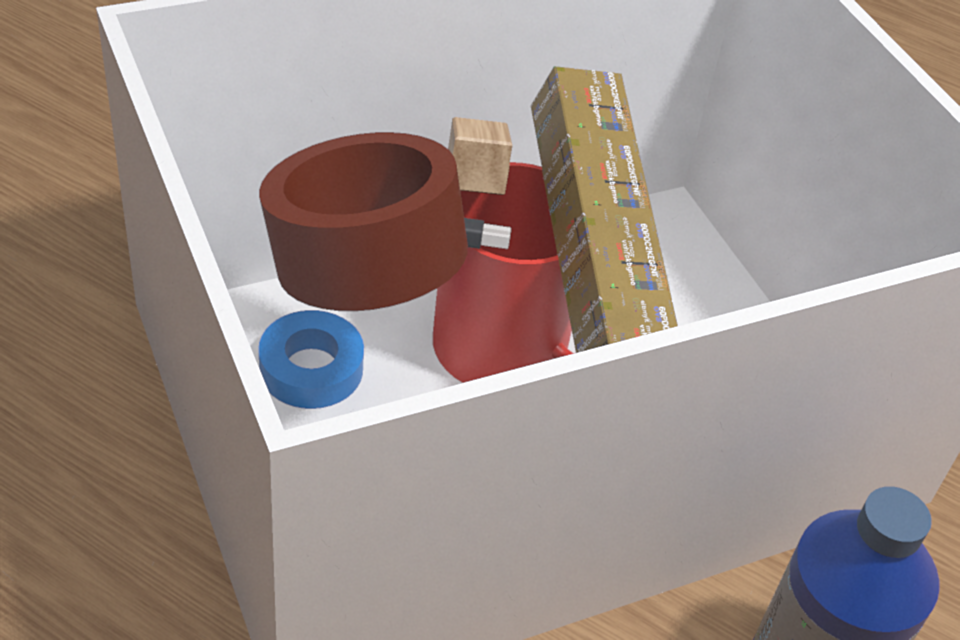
Question: For the surface at (43,11) and the box at (600,209), which is farther from the camera?
Answer: the surface at (43,11)

Question: Which has the larger depth value, the surface at (738,306) or the surface at (459,164)?
Answer: the surface at (738,306)

Question: what is distance of the block at (481,154) to the camera
[centimetres]
Answer: 75.6cm

Question: please estimate depth for the surface at (737,219)
[centimetres]
Answer: 91.8cm

Question: Report the depth value at the surface at (341,539). [centimetres]
Answer: 57.7cm

